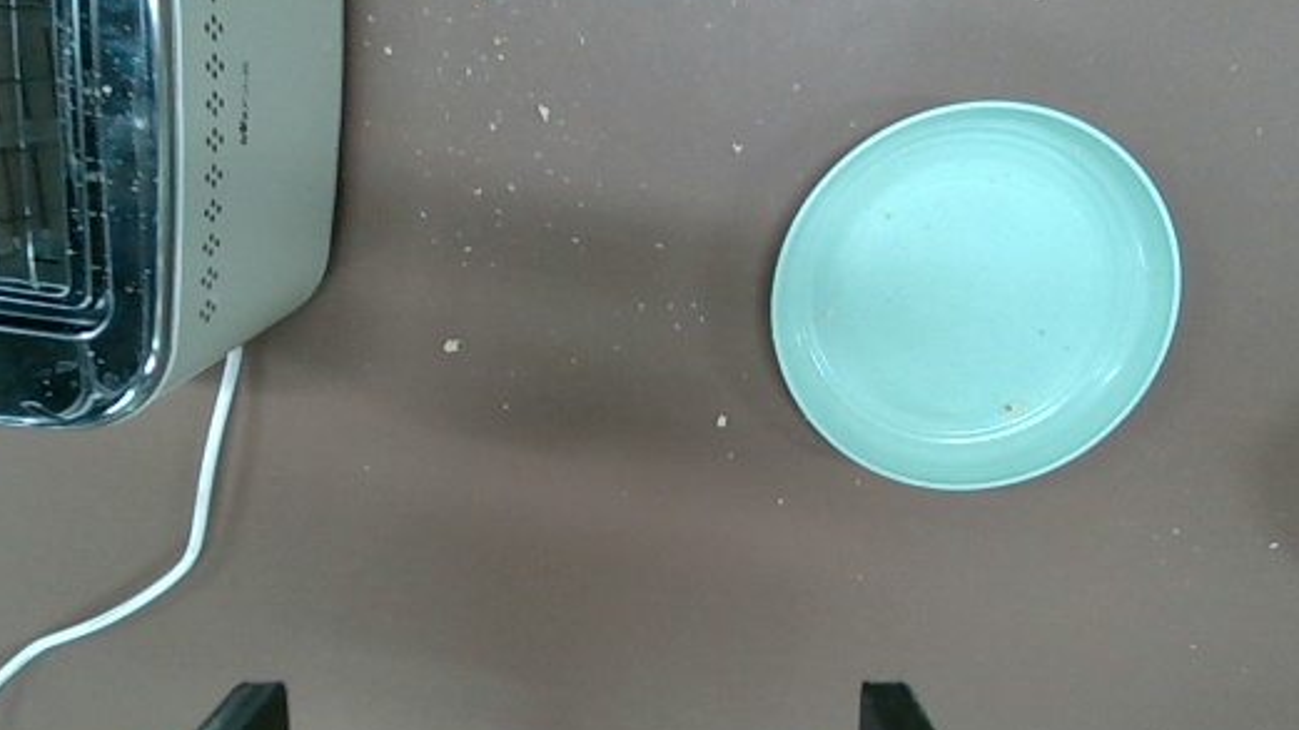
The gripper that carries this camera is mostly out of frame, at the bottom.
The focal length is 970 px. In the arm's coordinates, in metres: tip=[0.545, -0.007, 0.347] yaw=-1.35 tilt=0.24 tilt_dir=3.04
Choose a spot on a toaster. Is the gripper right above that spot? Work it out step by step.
Toaster: at (58, 78)
Spot straight below the gripper: (670, 242)
Offset right in the picture ≈ -0.191 m
Offset up in the picture ≈ 0.095 m
Picture right, in the arm's axes = (cos(yaw), sin(yaw)) = (cos(-1.35), sin(-1.35)) = (0.219, -0.976)
Picture up, in the arm's axes = (-sin(yaw), cos(yaw)) = (0.976, 0.219)
Move = offset right · picture right + offset up · picture up = -0.191 · (0.219, -0.976) + 0.095 · (0.976, 0.219) = (0.051, 0.207) m
New position = tip + move = (0.545, -0.007) + (0.051, 0.207) = (0.596, 0.200) m
Length of the move = √(0.051² + 0.207²) = 0.213 m
Lined up (within 0.02 m)? 0.213 ≥ 0.02, so no
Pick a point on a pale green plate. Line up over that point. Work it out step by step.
Pale green plate: at (973, 295)
Spot straight below the gripper: (670, 242)
Offset right in the picture ≈ 0.155 m
Offset up in the picture ≈ -0.028 m
Picture right, in the arm's axes = (cos(yaw), sin(yaw)) = (cos(-1.35), sin(-1.35)) = (0.219, -0.976)
Picture up, in the arm's axes = (-sin(yaw), cos(yaw)) = (0.976, 0.219)
Move = offset right · picture right + offset up · picture up = 0.155 · (0.219, -0.976) + (-0.028) · (0.976, 0.219) = (0.007, -0.157) m
New position = tip + move = (0.545, -0.007) + (0.007, -0.157) = (0.552, -0.164) m
Length of the move = √(0.007² + (-0.157)²) = 0.157 m
Lined up to begin with (within 0.02 m)? 0.157 ≥ 0.02, so no
